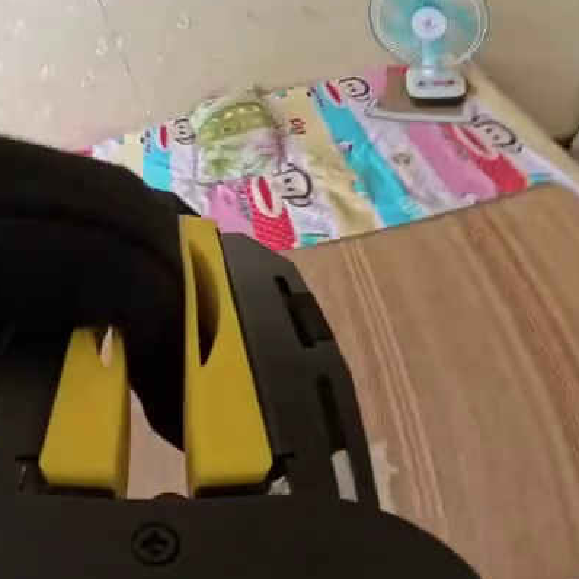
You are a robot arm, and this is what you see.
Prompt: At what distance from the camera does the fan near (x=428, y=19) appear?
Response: The fan near (x=428, y=19) is at a depth of 106.9 centimeters.

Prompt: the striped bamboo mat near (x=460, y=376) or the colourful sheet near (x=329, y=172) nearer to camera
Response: Between the striped bamboo mat near (x=460, y=376) and the colourful sheet near (x=329, y=172), the one more in the foreground is the striped bamboo mat.

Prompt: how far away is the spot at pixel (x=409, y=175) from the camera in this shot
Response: Measured from the camera, the spot at pixel (x=409, y=175) is 106.6 centimeters away.

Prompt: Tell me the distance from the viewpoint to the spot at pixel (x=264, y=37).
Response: The distance between the lens and the spot at pixel (x=264, y=37) is 127.9 centimeters.

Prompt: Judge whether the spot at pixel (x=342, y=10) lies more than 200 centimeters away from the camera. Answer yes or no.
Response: No.

